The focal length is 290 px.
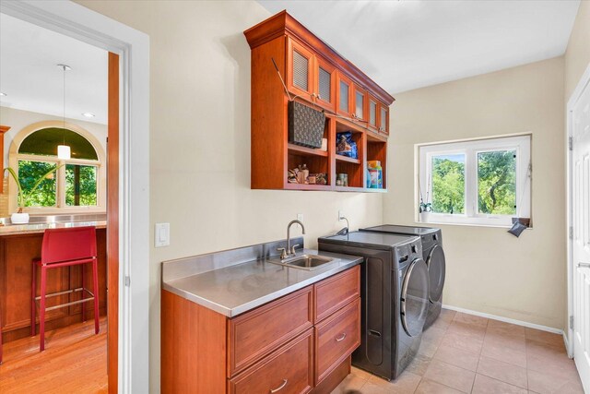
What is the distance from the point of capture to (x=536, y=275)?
2768mm

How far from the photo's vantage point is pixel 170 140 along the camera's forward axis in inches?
59.5

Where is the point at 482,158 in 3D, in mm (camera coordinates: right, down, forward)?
(2023, -417, 3146)

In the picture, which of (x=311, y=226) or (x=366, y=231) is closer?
(x=311, y=226)

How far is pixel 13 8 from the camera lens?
109 centimetres

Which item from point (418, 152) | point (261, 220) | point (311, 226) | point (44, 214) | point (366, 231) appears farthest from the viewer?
point (44, 214)

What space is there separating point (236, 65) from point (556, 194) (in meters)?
2.97

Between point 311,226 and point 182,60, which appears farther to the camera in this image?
point 311,226

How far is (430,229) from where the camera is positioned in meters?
2.96

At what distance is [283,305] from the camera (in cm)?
141

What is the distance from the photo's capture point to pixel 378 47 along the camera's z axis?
2516 millimetres

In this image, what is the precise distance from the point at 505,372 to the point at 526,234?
135cm

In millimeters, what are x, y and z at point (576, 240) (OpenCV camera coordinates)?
(2053, 316, 2127)

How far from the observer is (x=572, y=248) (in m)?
2.27

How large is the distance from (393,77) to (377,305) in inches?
92.5

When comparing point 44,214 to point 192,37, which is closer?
point 192,37

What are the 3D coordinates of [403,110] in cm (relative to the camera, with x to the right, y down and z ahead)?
(131, -105, 353)

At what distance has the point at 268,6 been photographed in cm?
201

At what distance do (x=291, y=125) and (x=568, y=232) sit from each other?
242 centimetres

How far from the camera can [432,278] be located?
8.93 feet

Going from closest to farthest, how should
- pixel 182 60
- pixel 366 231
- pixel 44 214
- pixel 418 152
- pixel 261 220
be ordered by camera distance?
pixel 182 60 → pixel 261 220 → pixel 366 231 → pixel 418 152 → pixel 44 214

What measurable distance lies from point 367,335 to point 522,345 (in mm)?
1494

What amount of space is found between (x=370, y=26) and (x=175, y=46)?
57.2 inches
